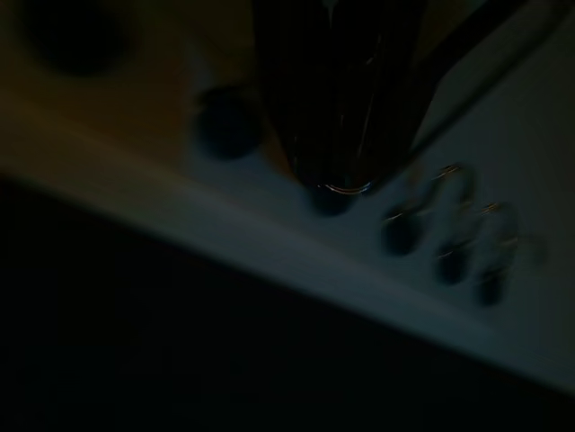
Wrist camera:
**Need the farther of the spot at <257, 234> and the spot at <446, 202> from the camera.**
the spot at <446, 202>

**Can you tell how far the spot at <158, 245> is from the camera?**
9 cm

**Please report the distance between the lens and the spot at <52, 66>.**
8 cm

